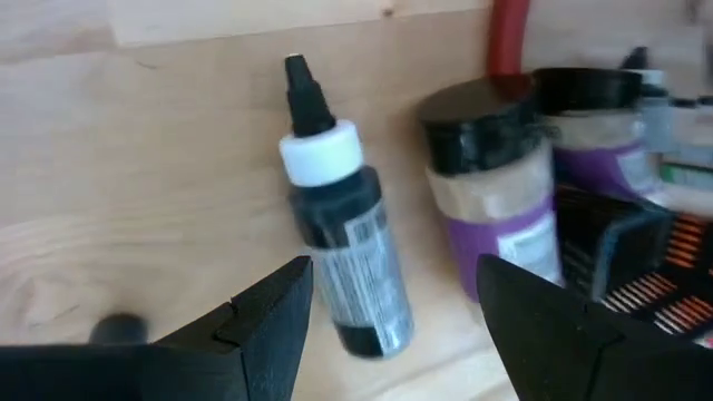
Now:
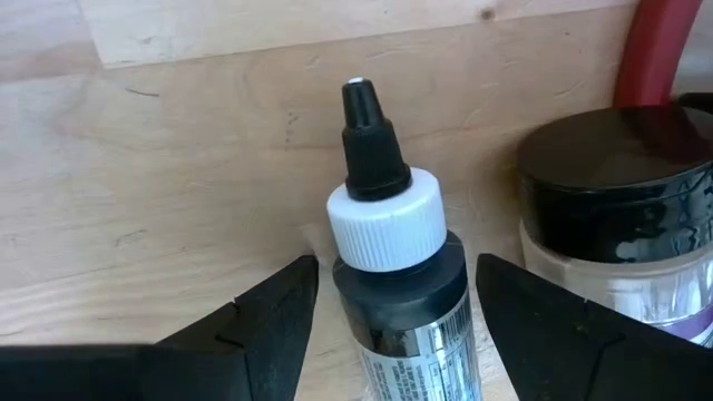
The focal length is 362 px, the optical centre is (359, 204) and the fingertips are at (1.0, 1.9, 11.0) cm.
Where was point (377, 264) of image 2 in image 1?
[316, 180]
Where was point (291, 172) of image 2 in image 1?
[250, 125]
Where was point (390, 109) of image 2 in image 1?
[321, 80]
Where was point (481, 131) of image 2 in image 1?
[390, 98]
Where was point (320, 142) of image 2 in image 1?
[270, 103]
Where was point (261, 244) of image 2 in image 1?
[231, 182]
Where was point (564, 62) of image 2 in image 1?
[446, 47]
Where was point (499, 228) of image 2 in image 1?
[410, 171]
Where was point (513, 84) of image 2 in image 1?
[411, 62]
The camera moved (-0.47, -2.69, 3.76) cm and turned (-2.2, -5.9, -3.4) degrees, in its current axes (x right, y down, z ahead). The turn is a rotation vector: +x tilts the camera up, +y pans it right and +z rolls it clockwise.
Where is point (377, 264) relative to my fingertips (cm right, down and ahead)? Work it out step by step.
Match in image 1: (316, 180)
Lens distortion: small
Corrected for the turn = (316, 180) rotated by (2.2, 5.9, 3.4) degrees = (355, 165)
Disparity in y = 165 − 264 = -99 px
Pixels from centre = 165 − 204 = -39 px
Depth = (focal length × move down − pixels from centre × move ahead) ÷ disparity = (362 × (-2.69) − (-39) × 3.76) ÷ (-99) = (-973.78 − (-146.64)) ÷ (-99) = -827.14 ÷ (-99) = 8.4 cm
Right of the camera = (x − centre x) × depth ÷ focal length = (377 − 359) × 8.4 ÷ 362 = 0.4 cm
Down from the camera = (y − centre y) × depth ÷ focal length = (264 − 204) × 8.4 ÷ 362 = 1.4 cm
From the fingertips = (right, down, depth) − fingertips = (0.4, 1.4, 8.4) − (1.0, 1.9, 11.0) = (-0.6, -0.5, -2.6) cm
If I closed now, would that point be between the fingertips? maybe
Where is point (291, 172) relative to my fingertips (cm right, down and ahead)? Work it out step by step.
Match in image 1: (250, 125)
Lens distortion: small
Corrected for the turn = (250, 125) rotated by (2.2, 5.9, 3.4) degrees = (294, 107)
Disparity in y = 107 − 172 = -65 px
Pixels from centre = 107 − 204 = -97 px
Depth = (focal length × move down − pixels from centre × move ahead) ÷ disparity = (362 × (-2.69) − (-97) × 3.76) ÷ (-65) = (-973.78 − (-364.72)) ÷ (-65) = -609.06 ÷ (-65) = 9.4 cm
Right of the camera = (x − centre x) × depth ÷ focal length = (291 − 359) × 9.4 ÷ 362 = -1.8 cm
Down from the camera = (y − centre y) × depth ÷ focal length = (172 − 204) × 9.4 ÷ 362 = -0.8 cm
From the fingertips = (right, down, depth) − fingertips = (-1.8, -0.8, 9.4) − (1.0, 1.9, 11.0) = (-2.8, -2.7, -1.6) cm
If I closed now, would that point be between the fingertips? no
